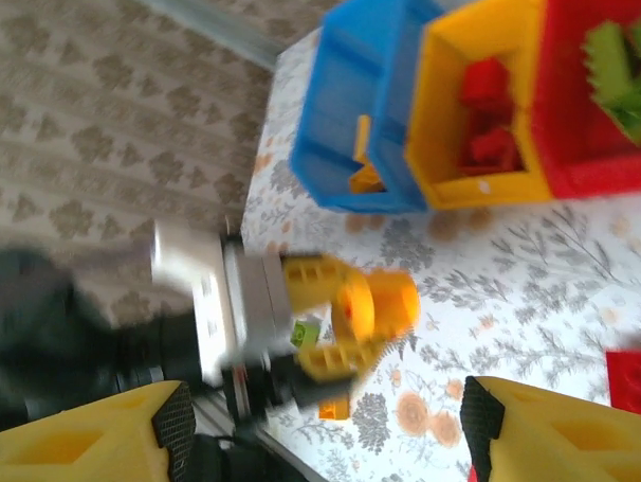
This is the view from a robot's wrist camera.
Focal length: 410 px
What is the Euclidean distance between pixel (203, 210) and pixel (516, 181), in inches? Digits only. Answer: 26
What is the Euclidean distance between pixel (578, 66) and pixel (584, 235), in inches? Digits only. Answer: 5
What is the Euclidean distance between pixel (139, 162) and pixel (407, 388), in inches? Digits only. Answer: 25
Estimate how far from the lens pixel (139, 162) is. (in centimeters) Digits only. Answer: 79
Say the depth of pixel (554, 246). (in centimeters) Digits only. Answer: 34
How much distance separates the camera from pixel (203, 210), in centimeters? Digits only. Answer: 87
